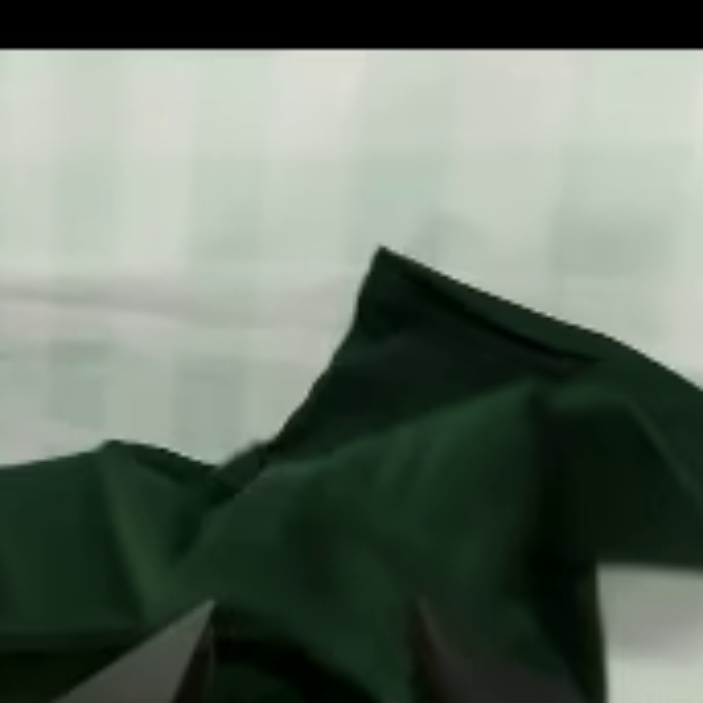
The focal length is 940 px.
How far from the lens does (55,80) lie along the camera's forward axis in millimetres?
446

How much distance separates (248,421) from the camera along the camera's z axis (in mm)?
380

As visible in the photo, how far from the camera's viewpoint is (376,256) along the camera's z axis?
0.348 meters

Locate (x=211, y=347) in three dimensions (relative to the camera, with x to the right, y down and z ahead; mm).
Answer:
(-58, -2, 393)

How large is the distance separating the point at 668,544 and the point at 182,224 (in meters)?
0.233

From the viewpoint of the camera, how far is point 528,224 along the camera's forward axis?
323 millimetres

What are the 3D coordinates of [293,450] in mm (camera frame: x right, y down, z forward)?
(-22, 38, 362)

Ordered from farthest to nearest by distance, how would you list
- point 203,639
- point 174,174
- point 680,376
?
point 174,174 → point 680,376 → point 203,639

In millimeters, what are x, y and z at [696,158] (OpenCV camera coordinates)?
(103, -57, 295)

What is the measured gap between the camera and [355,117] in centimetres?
35.8

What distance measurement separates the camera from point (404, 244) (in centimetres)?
34.7

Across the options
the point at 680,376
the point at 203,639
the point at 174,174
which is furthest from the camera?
the point at 174,174

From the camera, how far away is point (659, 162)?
0.300 m

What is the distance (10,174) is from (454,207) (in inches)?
9.43

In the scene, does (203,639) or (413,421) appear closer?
(203,639)

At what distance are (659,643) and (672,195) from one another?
138 mm

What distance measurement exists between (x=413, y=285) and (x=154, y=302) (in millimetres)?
129

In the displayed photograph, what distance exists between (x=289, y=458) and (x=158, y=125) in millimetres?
157

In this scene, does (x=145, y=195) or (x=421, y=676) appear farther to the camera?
(x=145, y=195)

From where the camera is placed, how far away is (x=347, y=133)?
1.182 ft

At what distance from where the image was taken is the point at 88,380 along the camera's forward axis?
0.431 metres

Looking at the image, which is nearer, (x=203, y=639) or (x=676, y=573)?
(x=203, y=639)

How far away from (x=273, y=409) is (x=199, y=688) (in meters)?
0.211
